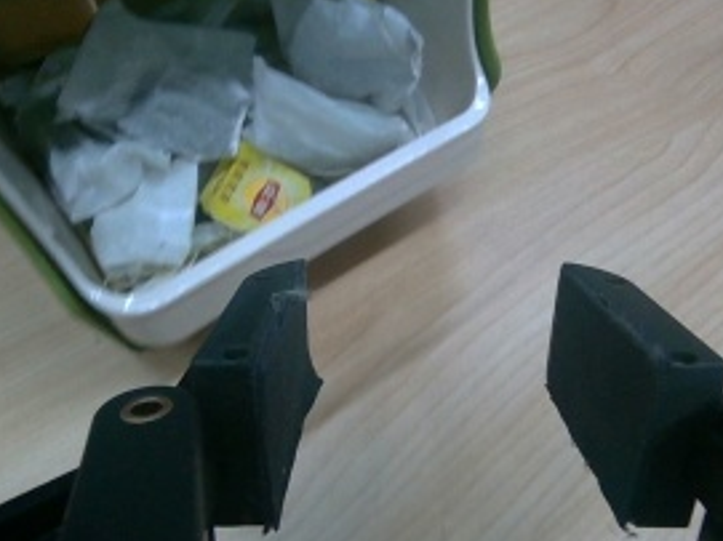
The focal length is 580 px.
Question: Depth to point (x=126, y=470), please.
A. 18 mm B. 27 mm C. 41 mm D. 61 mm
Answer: D. 61 mm

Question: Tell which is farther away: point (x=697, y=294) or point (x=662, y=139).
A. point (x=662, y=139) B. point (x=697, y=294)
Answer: A. point (x=662, y=139)

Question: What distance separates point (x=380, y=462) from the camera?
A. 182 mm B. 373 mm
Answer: A. 182 mm

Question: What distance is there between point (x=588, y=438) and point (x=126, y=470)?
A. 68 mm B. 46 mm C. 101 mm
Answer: A. 68 mm

